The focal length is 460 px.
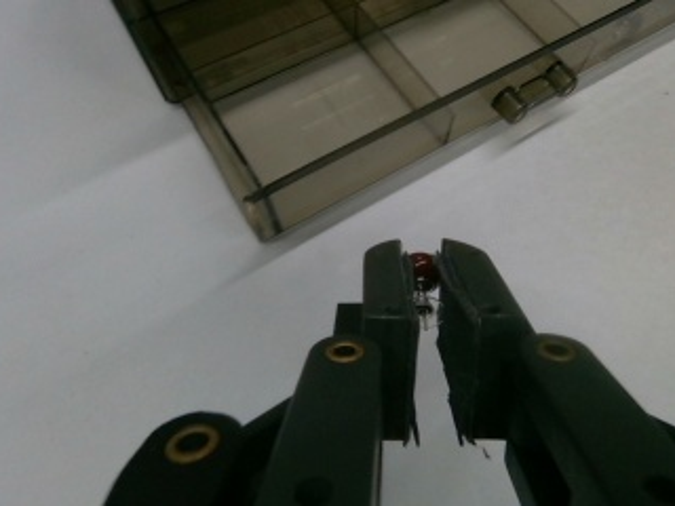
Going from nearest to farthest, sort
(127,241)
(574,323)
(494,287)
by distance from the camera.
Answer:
(494,287) < (574,323) < (127,241)

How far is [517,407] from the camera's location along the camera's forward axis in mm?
71

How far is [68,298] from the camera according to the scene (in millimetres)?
159

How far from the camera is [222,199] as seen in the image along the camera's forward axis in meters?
0.173

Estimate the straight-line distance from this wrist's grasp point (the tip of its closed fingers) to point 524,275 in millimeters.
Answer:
62

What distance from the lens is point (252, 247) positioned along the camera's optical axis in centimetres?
16.4

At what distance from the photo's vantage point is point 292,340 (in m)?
0.149

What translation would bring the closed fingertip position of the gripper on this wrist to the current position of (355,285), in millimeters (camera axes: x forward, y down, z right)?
(43, 4, -12)

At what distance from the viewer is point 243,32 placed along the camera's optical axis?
205mm

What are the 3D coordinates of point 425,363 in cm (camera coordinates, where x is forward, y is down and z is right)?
(13.9, 3.4, 2.7)

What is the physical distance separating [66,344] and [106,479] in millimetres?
44

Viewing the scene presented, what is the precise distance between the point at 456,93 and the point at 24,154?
164mm

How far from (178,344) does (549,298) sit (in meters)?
0.123

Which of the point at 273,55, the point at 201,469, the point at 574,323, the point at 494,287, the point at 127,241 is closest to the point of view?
the point at 201,469

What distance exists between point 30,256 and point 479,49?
195 mm

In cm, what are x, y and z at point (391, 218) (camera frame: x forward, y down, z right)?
(16.6, -1.3, 2.0)

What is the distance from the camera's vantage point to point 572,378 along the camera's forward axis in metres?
0.061

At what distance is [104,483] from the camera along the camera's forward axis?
5.32 inches

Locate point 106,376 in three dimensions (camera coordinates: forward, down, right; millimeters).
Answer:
(148, 38, -71)

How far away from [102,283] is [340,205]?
0.086m

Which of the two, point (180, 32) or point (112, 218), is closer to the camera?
point (112, 218)

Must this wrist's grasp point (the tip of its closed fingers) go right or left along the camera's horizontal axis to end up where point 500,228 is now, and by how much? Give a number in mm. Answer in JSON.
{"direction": "right", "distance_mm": 41}

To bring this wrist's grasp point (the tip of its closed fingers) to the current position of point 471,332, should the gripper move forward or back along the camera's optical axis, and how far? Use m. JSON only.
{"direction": "back", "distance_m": 0.038}

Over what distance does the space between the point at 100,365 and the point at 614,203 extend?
0.187 metres

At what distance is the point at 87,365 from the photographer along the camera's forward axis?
14.9cm

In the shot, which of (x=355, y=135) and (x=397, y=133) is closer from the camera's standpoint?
(x=397, y=133)

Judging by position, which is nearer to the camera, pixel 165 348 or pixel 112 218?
pixel 165 348
